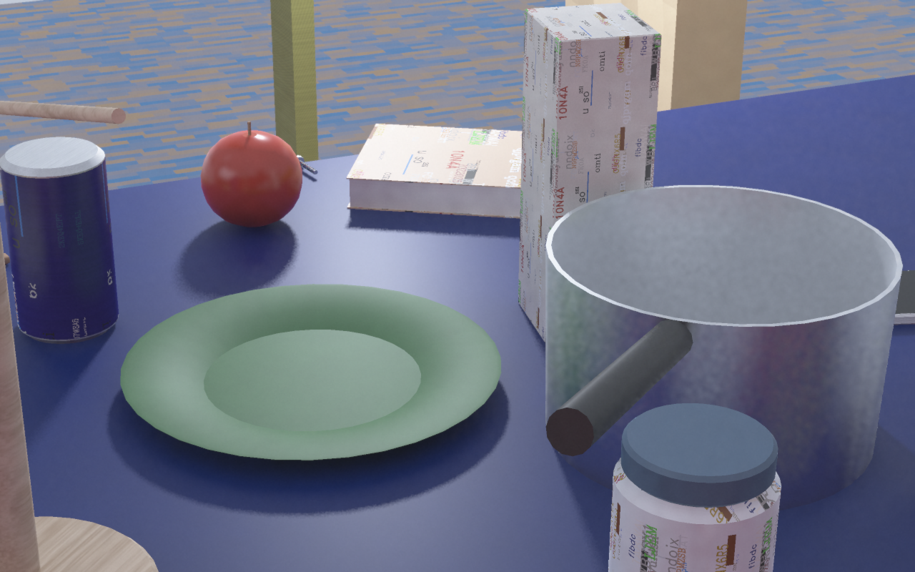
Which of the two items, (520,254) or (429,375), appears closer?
(429,375)

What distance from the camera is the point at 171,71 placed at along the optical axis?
15.535 ft

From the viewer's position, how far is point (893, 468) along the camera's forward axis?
0.963 metres

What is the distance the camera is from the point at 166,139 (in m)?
4.223

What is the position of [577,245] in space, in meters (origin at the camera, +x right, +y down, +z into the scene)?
(0.072, -0.024, 1.019)

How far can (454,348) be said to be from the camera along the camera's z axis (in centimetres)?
107.3

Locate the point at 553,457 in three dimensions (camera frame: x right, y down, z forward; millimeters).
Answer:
(55, 99, 973)

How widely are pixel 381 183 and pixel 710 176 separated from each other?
0.278 m

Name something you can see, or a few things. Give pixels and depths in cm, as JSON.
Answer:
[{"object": "pot", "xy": [722, 365], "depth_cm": 87.9}, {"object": "box", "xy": [581, 123], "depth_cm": 103.5}]

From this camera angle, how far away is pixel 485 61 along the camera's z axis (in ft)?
15.850

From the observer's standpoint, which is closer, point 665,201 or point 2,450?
point 2,450

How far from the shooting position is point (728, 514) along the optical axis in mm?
692

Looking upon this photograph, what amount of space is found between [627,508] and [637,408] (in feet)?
0.664

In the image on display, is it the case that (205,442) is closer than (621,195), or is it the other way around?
(205,442)

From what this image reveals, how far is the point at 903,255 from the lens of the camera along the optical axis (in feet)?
4.063

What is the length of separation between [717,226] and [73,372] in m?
0.415

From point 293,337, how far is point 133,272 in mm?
166

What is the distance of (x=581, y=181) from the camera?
105.1 cm
